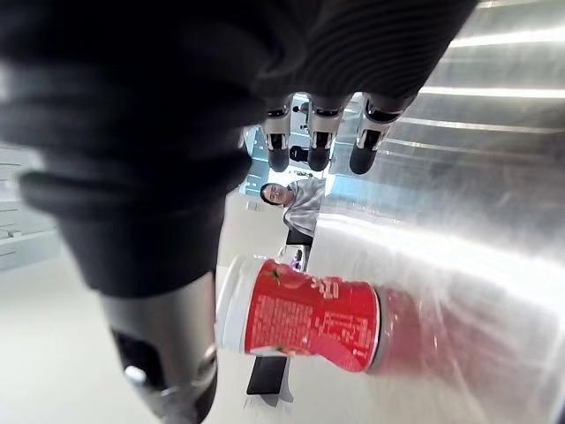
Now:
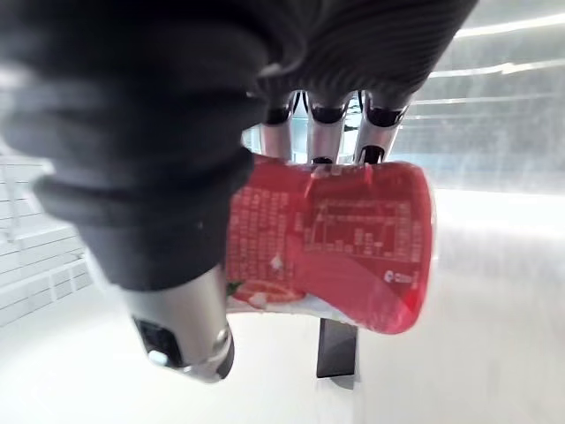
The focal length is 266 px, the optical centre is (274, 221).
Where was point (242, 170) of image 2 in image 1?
on the gripper
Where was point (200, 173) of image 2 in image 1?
on the gripper
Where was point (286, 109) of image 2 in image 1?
on the gripper
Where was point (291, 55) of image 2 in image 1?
on the gripper
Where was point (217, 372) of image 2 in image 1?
on the gripper
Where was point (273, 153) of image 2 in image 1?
hidden
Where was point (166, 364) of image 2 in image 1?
on the gripper
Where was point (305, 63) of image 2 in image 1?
on the gripper
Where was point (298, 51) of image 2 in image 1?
on the gripper
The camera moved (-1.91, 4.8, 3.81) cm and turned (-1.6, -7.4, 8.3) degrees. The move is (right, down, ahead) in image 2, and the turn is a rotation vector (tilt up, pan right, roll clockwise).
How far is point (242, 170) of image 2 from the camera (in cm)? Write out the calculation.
Same point in image 1: it moves with the camera, so can't triangulate
Depth by eye ≈ 6.2 cm
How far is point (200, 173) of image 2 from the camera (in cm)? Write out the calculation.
Same point in image 1: it moves with the camera, so can't triangulate
Depth by eye ≈ 5.5 cm
